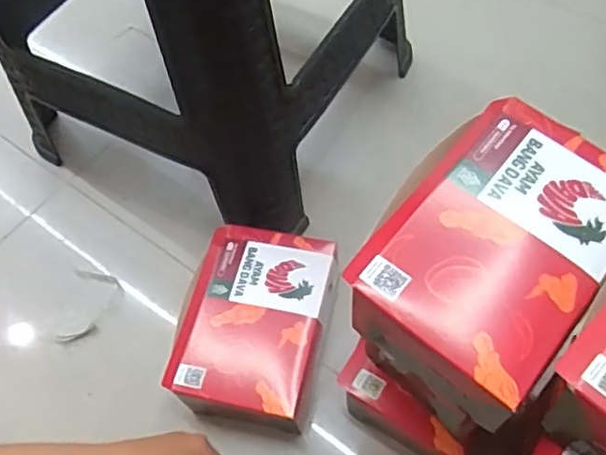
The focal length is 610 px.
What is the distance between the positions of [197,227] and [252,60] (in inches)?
10.09

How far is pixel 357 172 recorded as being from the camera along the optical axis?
73.4cm

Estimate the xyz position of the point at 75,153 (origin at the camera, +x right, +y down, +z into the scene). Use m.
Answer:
(-0.278, -0.090, 0.763)

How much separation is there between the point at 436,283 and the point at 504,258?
1.66 inches

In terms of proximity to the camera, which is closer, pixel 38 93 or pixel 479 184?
pixel 479 184

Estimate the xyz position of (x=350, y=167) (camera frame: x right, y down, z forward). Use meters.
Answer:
(0.058, -0.073, 0.739)

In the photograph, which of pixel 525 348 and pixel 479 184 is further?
pixel 479 184

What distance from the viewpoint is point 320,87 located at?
587 mm

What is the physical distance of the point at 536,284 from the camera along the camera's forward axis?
0.336 m

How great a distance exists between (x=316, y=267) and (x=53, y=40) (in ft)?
1.798

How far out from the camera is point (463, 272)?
34.3cm

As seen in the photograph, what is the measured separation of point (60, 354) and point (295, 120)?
1.106 ft

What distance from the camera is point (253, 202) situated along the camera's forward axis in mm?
621

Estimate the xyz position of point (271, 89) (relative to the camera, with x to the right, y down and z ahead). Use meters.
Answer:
(-0.027, -0.118, 0.529)

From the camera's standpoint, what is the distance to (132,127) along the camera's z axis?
591 mm

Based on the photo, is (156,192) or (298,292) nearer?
(298,292)

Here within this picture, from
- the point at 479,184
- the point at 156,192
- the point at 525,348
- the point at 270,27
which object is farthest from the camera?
the point at 156,192

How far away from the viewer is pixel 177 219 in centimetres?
71.4

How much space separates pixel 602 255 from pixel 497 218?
0.064 meters

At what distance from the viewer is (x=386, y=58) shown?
31.26 inches

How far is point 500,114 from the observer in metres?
0.389

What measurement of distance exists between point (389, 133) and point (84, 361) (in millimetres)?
432

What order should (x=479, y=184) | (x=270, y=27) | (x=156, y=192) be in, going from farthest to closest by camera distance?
(x=156, y=192)
(x=270, y=27)
(x=479, y=184)
